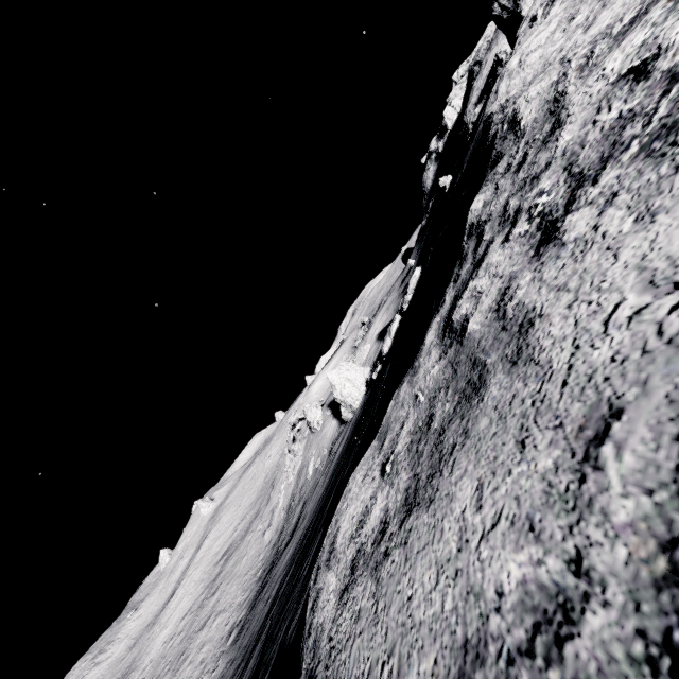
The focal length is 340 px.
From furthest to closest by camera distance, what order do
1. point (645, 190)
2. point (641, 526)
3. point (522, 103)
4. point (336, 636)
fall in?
point (522, 103) > point (336, 636) > point (645, 190) > point (641, 526)

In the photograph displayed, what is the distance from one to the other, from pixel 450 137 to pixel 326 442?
98.1 ft

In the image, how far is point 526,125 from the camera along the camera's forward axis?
3453mm

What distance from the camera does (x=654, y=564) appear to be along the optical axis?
3.11 ft

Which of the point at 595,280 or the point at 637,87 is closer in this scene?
the point at 595,280

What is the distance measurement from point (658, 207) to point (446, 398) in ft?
5.39

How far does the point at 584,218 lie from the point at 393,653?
102 inches

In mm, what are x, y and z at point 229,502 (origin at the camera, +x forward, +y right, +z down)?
(53500, -17304, 25663)

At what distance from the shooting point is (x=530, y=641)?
3.64ft

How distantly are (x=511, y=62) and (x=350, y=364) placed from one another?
59.7 ft

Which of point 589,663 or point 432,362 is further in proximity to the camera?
point 432,362

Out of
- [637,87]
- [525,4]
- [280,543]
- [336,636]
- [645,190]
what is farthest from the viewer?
[280,543]

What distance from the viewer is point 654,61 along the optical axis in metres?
2.05

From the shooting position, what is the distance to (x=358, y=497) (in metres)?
3.33

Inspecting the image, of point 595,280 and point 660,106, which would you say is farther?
point 660,106

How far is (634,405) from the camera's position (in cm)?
118

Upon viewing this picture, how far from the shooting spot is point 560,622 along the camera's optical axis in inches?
42.0

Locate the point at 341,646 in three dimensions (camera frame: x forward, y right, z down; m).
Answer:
(2.27, 0.01, 2.05)

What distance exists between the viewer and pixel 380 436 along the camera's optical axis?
148 inches

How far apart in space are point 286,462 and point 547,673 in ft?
110

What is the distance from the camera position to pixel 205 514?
6494 cm

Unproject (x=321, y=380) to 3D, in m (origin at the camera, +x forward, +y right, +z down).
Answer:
(43.53, -2.24, 5.24)

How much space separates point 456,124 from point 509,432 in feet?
123
